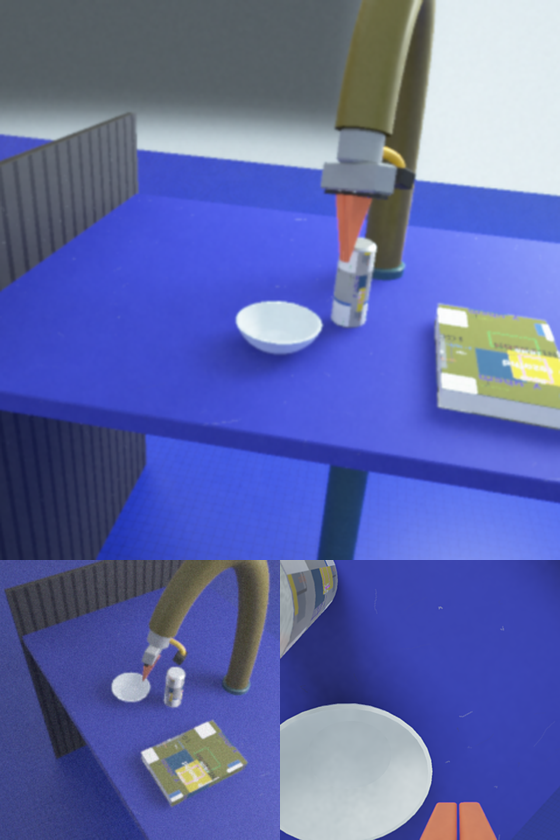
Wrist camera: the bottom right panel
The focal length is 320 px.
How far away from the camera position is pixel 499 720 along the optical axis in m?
0.272

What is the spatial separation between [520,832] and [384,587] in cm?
167.0

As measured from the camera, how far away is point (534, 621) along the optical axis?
0.240 metres

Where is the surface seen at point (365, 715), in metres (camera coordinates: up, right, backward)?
(-0.011, -0.040, -0.241)

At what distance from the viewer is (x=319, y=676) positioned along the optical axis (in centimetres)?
23.6

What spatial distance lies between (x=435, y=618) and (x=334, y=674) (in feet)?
0.272

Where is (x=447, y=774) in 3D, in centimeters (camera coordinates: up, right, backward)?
(-6.8, 2.5, -28.8)

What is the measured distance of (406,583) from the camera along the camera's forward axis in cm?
21.8

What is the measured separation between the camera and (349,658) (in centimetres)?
23.4

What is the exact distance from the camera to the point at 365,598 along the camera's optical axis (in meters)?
0.219

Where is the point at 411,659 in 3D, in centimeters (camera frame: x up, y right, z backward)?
(3.1, -0.6, -24.0)

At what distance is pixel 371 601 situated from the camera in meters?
0.220

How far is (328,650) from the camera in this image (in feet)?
0.754

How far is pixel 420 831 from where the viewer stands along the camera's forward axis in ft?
1.019

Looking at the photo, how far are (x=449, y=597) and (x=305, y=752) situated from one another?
160mm
